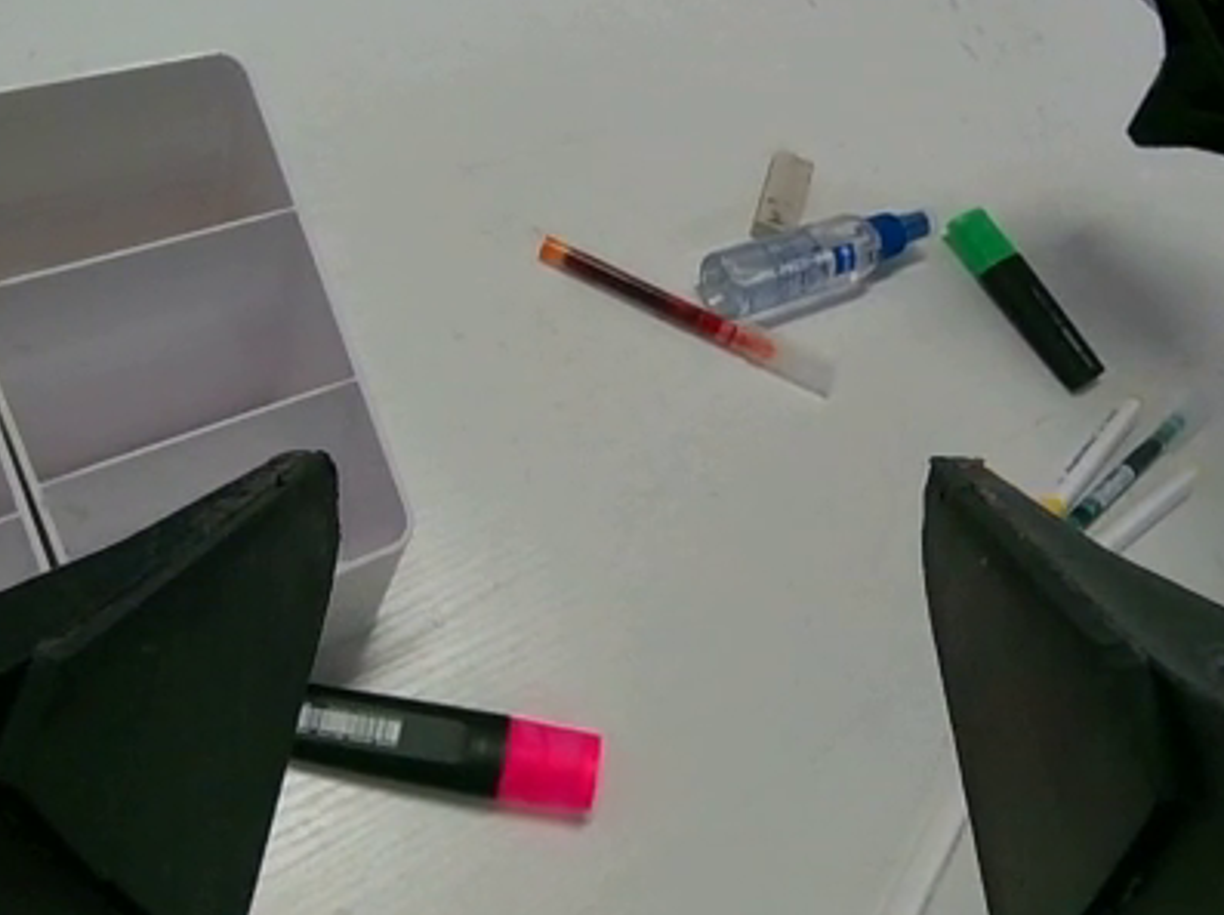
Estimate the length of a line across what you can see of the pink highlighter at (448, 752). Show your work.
True size ≈ 2.8 cm
Endpoints: (440, 797), (456, 709)
Apparent size = √((456 - 440)² + (797 - 709)²) = 89 px
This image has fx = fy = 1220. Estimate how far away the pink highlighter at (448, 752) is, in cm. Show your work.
Depth = focal length · true size / apparent size = 1220 · 2.8 / 89 = 38.4 cm
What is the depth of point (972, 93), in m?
0.70
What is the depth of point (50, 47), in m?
0.51
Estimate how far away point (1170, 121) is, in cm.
54.2
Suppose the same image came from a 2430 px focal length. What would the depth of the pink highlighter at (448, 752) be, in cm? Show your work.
Depth = focal length · true size / apparent size = 2430 · 2.8 / 89 = 76.4 cm
